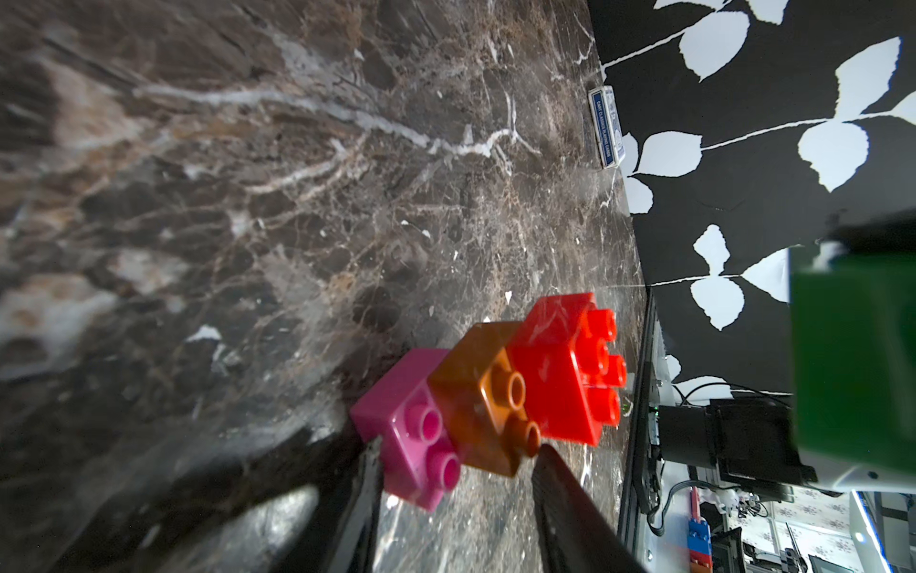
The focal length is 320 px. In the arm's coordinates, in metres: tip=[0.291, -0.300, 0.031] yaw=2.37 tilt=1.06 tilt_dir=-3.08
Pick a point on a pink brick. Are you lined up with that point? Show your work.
Pink brick: at (396, 412)
Spot straight below the gripper: (450, 459)
Error right in the image ≈ -0.019 m
Error up in the image ≈ 0.014 m
Image right, in the arm's axes = (cos(yaw), sin(yaw)) = (cos(2.37), sin(2.37)) = (-0.717, 0.697)
Image up, in the arm's axes = (-sin(yaw), cos(yaw)) = (-0.697, -0.717)
Move = error right × image right + error up × image up = -0.019 × (-0.717, 0.697) + 0.014 × (-0.697, -0.717) = (0.004, -0.023) m
Goal = tip + move = (0.291, -0.300) + (0.004, -0.023) = (0.295, -0.323) m
Length of the move = √(0.004² + (-0.023)²) = 0.023 m
Lined up (within 0.02 m)? 0.023 ≥ 0.02, so no
